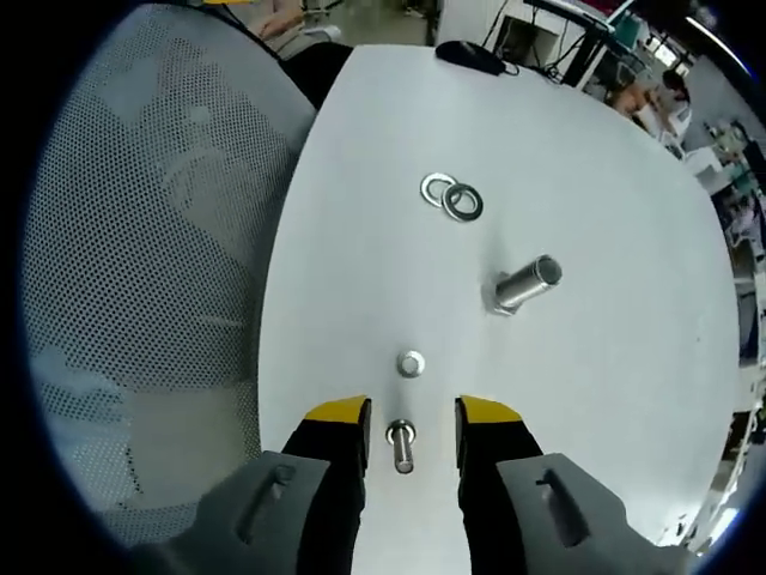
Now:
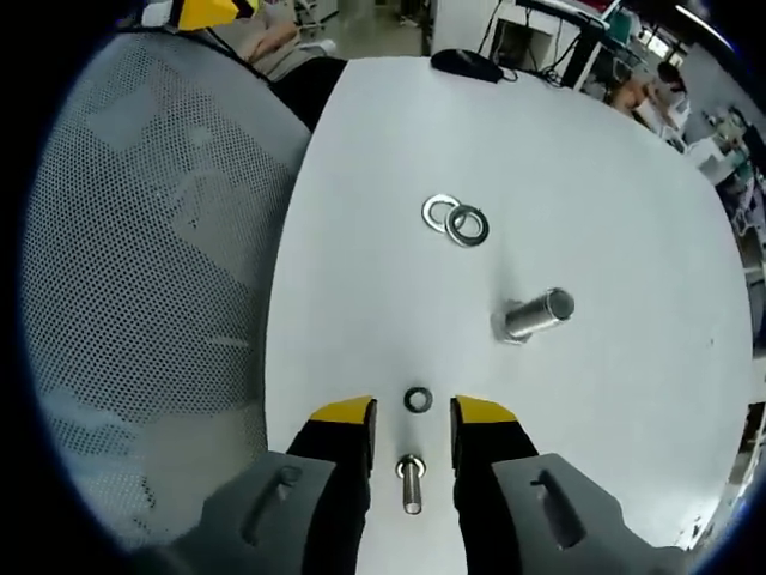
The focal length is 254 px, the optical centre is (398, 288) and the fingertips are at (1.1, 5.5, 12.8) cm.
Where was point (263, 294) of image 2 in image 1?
[260, 273]
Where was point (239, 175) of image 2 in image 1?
[241, 151]
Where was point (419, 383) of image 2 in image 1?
[411, 347]
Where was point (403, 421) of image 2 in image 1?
[395, 385]
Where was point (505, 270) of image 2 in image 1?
[498, 245]
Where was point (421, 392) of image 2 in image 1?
[412, 356]
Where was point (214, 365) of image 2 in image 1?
[206, 346]
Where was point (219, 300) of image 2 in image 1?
[215, 278]
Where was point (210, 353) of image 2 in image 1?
[202, 335]
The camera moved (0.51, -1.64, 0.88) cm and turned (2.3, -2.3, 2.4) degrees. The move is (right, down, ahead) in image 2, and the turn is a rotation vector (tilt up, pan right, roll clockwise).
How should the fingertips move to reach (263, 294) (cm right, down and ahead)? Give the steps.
Same point in image 1: (260, 273)
Lens distortion: too large to triangulate
Depth by eye ~ 21.4 cm
Right of the camera ~ -12.6 cm
Down from the camera ~ 0.5 cm
Offset = (right, down, depth) - fingertips = (-12.6, 0.5, 21.4) - (1.1, 5.5, 12.8) = (-13.7, -5.0, 8.6) cm
Would the fingertips close on that exact spot? no
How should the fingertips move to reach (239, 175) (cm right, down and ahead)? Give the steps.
Same point in image 1: (241, 151)
Lens distortion: too large to triangulate
Depth by eye ~ 18.2 cm
Right of the camera ~ -14.5 cm
Down from the camera ~ -10.3 cm
Offset = (right, down, depth) - fingertips = (-14.5, -10.3, 18.2) - (1.1, 5.5, 12.8) = (-15.6, -15.8, 5.4) cm
Would the fingertips close on that exact spot? no
